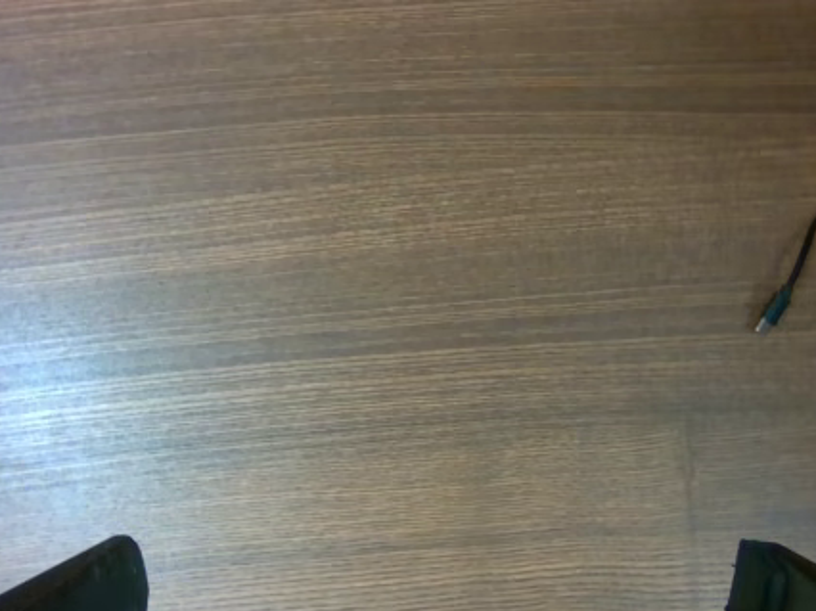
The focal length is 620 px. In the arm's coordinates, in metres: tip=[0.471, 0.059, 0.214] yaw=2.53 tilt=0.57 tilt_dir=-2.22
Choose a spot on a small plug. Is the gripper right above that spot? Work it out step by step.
Small plug: pixel (780, 303)
Where the gripper would land: (439, 475)
Gap right in the picture ≈ 0.176 m
Gap up in the picture ≈ 0.088 m
Picture right, in the arm's axes = (cos(yaw), sin(yaw)) = (cos(2.53), sin(2.53)) = (-0.819, 0.574)
Picture up, in the arm's axes = (-sin(yaw), cos(yaw)) = (-0.574, -0.819)
Move = gap right × picture right + gap up × picture up = 0.176 × (-0.819, 0.574) + 0.088 × (-0.574, -0.819) = (-0.195, 0.029) m
Goal = tip + move = (0.471, 0.059) + (-0.195, 0.029) = (0.276, 0.088) m
Distance to move = √((-0.195)² + 0.029²) = 0.197 m
Lined up (within 0.02 m)? 0.197 ≥ 0.02, so no
